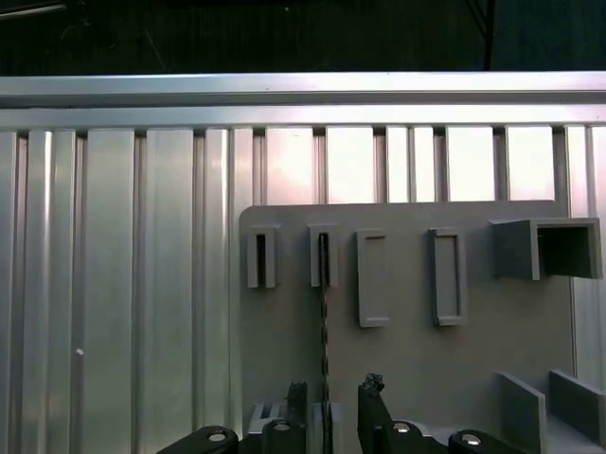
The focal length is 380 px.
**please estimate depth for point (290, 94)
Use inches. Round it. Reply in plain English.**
In camera coordinates, point (290, 94) has a depth of 10 in.

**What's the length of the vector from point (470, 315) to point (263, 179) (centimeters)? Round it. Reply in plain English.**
Measured point to point, point (470, 315) and point (263, 179) are 16 cm apart.

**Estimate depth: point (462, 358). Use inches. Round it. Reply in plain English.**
In this image, the depth of point (462, 358) is roughly 9 in.

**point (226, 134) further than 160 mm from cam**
Yes

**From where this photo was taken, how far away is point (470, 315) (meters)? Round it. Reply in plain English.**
In camera coordinates, point (470, 315) has a depth of 0.23 m.

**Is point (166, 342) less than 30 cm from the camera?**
Yes

